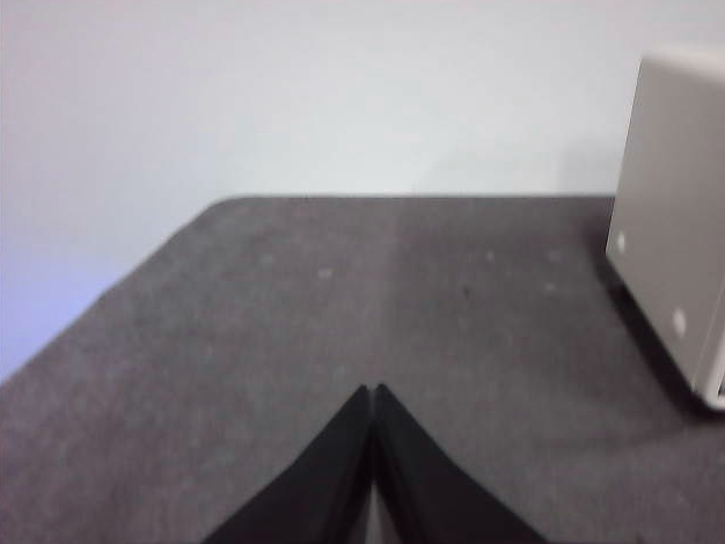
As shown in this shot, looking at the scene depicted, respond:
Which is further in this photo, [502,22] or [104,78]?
[104,78]

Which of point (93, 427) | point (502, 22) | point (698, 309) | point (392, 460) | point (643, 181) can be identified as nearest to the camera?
point (392, 460)

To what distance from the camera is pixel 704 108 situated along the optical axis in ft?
0.97

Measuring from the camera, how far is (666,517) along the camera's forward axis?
0.866 ft

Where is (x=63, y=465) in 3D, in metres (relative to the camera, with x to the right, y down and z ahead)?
(-0.178, 0.116, 0.319)

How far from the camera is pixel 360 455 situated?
9.6cm

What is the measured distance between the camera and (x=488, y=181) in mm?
725

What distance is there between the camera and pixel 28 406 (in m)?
0.37

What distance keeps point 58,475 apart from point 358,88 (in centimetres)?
54.3

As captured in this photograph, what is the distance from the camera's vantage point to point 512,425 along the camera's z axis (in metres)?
0.33

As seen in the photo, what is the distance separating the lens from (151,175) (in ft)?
2.48

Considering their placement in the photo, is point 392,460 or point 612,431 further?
point 612,431

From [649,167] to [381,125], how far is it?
39.3cm

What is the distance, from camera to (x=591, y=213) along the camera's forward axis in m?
0.64

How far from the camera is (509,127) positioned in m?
0.69

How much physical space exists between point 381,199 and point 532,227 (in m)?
0.21

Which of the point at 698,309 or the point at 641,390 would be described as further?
the point at 641,390

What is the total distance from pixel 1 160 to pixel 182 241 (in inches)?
13.56

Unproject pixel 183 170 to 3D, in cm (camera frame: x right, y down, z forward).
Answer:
(-25.2, -14.3, 75.0)

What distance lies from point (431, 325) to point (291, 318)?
0.12 metres

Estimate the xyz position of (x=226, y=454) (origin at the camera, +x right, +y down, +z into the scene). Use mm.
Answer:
(-82, 110, 320)

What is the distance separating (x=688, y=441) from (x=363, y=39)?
1.823ft

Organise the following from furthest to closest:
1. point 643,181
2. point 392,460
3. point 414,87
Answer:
point 414,87, point 643,181, point 392,460
